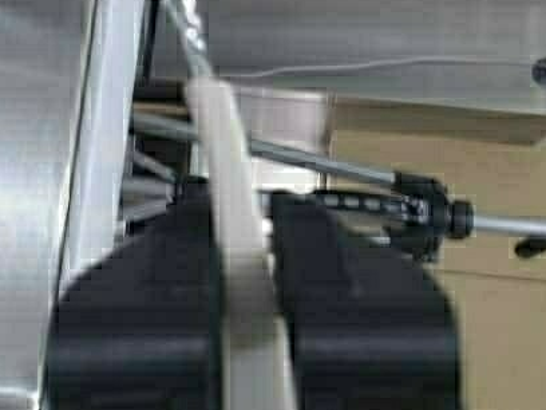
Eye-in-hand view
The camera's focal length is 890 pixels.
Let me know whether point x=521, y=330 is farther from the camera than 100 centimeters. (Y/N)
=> Y
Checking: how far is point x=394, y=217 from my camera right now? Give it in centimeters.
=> approx. 85.0 centimeters
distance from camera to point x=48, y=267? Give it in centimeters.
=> approx. 63.3 centimeters
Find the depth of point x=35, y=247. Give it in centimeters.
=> approx. 63.8 centimeters
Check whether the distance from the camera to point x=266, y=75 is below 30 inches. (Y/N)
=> N
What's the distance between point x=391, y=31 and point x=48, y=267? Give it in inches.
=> approx. 51.3 inches
